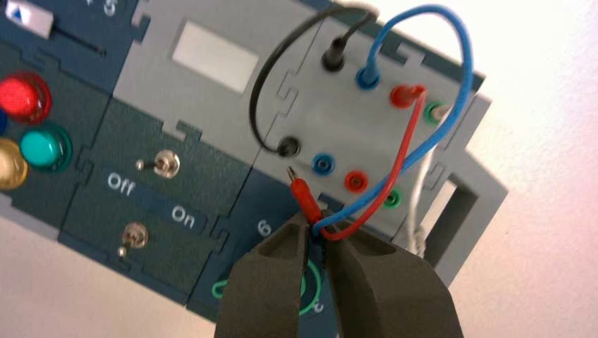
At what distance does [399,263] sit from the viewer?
0.082 meters

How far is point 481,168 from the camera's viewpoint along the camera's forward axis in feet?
0.588

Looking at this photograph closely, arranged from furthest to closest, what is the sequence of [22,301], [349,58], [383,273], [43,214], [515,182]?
[22,301], [515,182], [43,214], [349,58], [383,273]

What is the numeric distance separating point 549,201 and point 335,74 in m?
0.237

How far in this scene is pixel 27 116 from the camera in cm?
18.8

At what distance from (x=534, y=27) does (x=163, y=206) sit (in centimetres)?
32.2

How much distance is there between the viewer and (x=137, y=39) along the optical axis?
182mm

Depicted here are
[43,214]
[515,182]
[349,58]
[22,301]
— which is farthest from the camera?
[22,301]

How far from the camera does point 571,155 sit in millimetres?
259

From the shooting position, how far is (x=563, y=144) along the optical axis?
0.259 metres

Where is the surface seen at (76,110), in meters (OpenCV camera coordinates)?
(-0.141, -0.036, 0.189)

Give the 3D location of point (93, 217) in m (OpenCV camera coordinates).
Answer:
(-0.136, 0.033, 0.198)

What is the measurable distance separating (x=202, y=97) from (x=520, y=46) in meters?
0.262

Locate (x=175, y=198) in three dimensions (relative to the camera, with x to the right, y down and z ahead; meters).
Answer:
(-0.078, 0.020, 0.193)

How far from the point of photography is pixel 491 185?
0.591 feet

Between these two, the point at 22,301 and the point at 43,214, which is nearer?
the point at 43,214

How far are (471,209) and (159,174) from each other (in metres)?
0.196

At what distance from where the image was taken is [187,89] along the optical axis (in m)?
0.184

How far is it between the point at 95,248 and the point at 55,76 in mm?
115

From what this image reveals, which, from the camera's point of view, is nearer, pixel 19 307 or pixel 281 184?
pixel 281 184

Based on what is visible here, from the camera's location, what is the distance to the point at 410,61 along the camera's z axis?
0.571 feet

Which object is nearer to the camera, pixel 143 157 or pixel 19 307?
pixel 143 157
